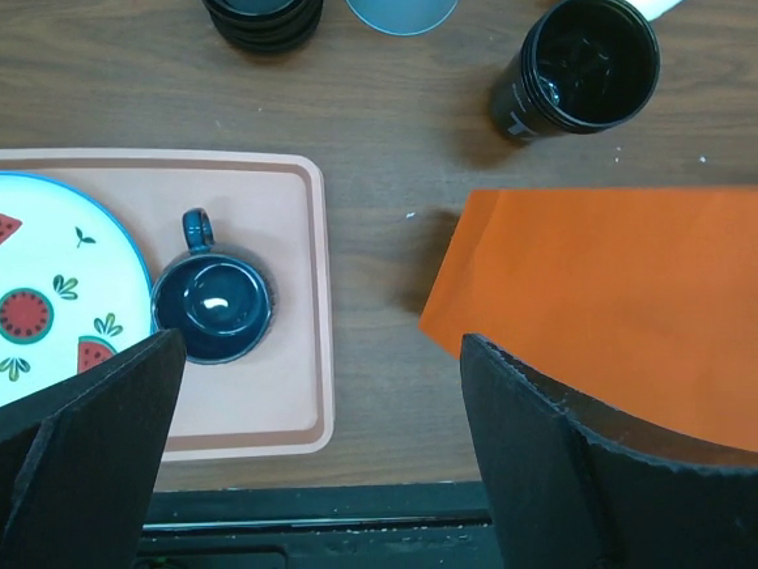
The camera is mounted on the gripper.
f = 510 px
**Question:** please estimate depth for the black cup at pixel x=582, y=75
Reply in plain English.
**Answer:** Looking through the camera, the black cup at pixel x=582, y=75 is about 15.6in away.

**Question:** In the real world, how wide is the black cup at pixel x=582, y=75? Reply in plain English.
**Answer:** A grasp on the black cup at pixel x=582, y=75 requires a jaw opening of about 3.5in.

